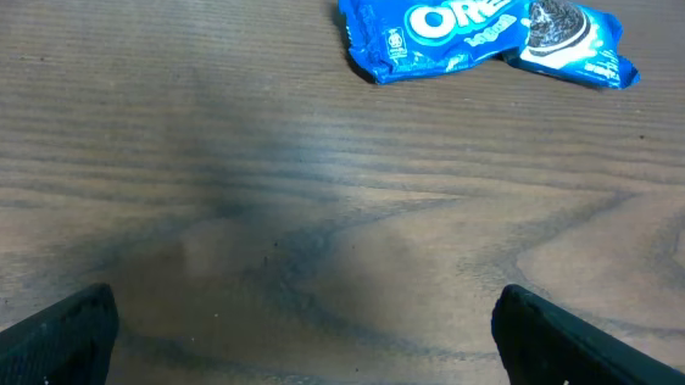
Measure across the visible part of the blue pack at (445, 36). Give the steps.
Real size ≈ 10.5 cm
Endpoints: (348, 35), (526, 37)
Apparent size = √((526 − 348)² + (37 − 35)²) = 178 px
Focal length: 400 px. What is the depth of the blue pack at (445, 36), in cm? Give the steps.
Distance from the camera = focal length × real size / apparent size = 400 × 10.5 / 178 = 23.6 cm
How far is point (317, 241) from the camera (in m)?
0.183
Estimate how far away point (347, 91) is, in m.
0.222
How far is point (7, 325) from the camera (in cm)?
14.8
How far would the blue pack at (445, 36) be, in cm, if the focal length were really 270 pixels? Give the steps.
Distance from the camera = focal length × real size / apparent size = 270 × 10.5 / 178 = 15.9 cm
